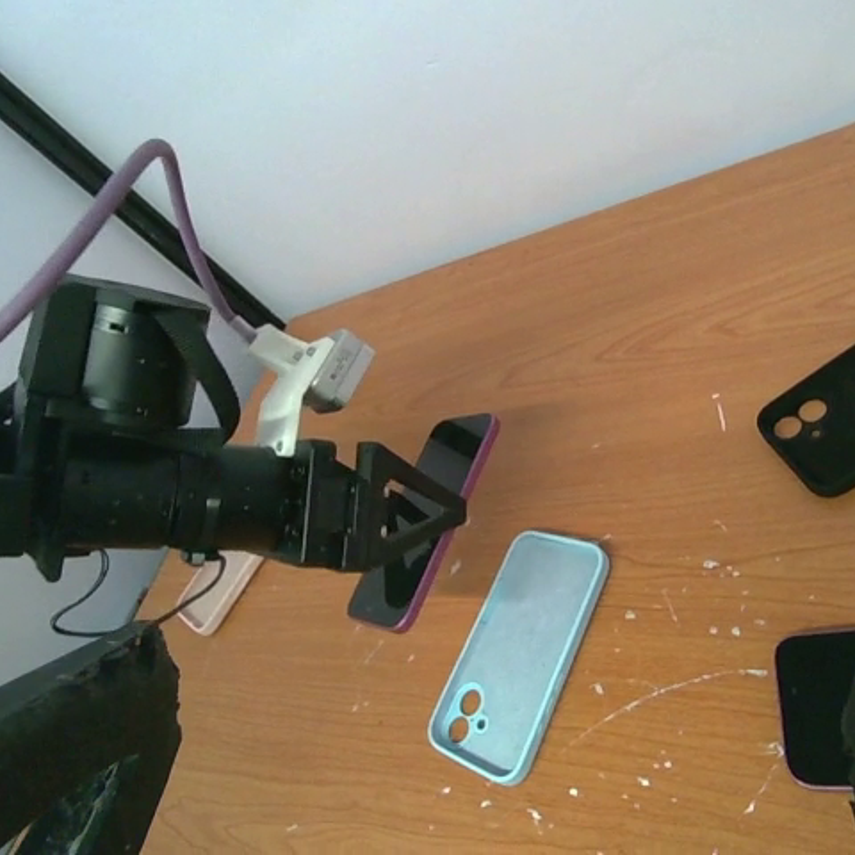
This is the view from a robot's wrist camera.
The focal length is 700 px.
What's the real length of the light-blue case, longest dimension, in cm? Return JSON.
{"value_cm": 15.3}

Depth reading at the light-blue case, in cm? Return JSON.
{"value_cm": 42.6}

